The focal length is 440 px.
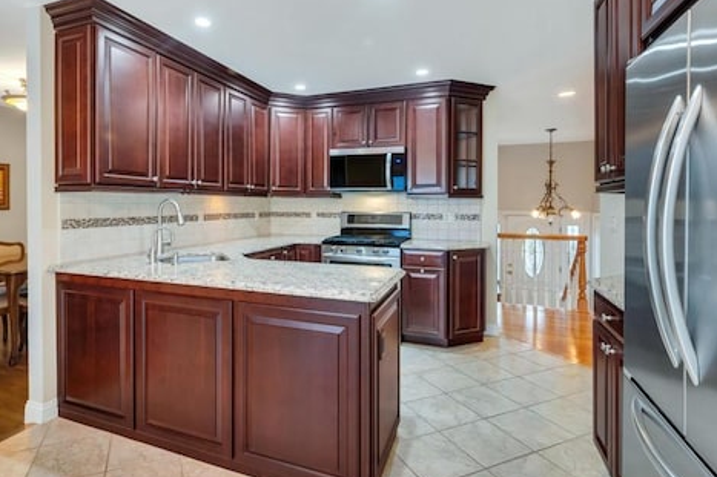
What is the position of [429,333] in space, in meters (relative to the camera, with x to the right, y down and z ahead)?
(0.62, 0.86, 4.14)

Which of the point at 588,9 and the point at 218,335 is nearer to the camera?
the point at 218,335

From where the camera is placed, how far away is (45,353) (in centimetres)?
245

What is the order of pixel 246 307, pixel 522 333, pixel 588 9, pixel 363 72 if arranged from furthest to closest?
1. pixel 522 333
2. pixel 363 72
3. pixel 588 9
4. pixel 246 307

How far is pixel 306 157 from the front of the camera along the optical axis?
15.3ft

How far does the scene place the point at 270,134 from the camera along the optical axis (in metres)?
4.55

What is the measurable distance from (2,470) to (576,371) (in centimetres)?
372

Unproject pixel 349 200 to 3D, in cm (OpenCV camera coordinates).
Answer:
(-12, -44, 489)

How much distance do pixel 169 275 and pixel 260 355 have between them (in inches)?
25.2

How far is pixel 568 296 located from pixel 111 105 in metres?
5.37

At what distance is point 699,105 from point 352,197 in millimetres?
3950

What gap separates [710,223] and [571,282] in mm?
5078

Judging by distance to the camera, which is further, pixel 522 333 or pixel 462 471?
pixel 522 333

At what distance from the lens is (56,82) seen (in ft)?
7.84

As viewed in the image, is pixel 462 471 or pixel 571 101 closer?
pixel 462 471

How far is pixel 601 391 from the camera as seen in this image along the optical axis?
7.16 feet

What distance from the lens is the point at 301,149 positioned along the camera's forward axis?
4640 millimetres

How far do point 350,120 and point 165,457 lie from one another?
11.2 ft

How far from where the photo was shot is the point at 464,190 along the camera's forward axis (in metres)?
4.35

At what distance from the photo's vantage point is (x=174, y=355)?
2.19 m

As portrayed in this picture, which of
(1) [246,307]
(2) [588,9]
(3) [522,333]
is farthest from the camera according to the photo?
(3) [522,333]

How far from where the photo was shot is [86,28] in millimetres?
2305

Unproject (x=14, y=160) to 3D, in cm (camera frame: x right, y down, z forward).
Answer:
(-430, -98, 505)
